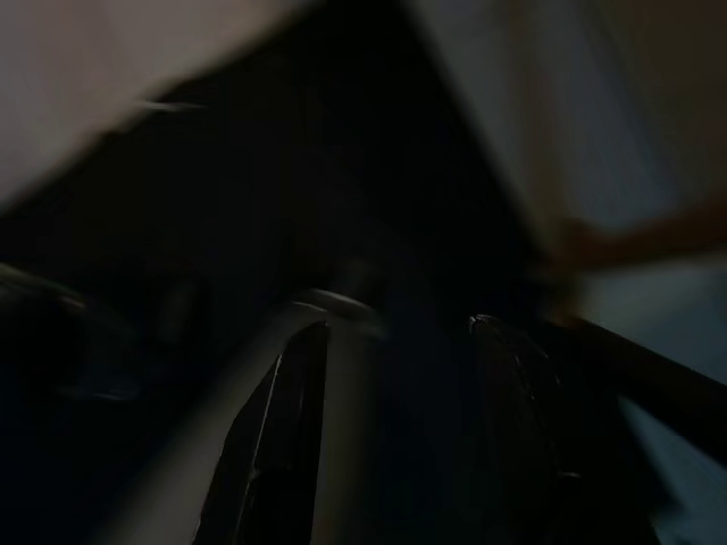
The front-to-back separation from pixel (299, 402) back to pixel (190, 103) is 0.528 meters.
The estimated distance from pixel (295, 414) to pixel (523, 388) is 0.039 meters.
Between pixel (584, 311) and pixel (534, 442), the nearer to the camera turns out to be pixel (534, 442).
The range from the camera to pixel (523, 388) is 0.079 meters.
The distance separating pixel (299, 402) and pixel (534, 442) is roughly 0.039 meters.
The depth of pixel (295, 414) is 0.075 meters.
The Euclidean distance from pixel (190, 103) to pixel (584, 311) measures 0.590 meters.
Along the camera's viewing axis, pixel (208, 75) is 0.607 meters out.
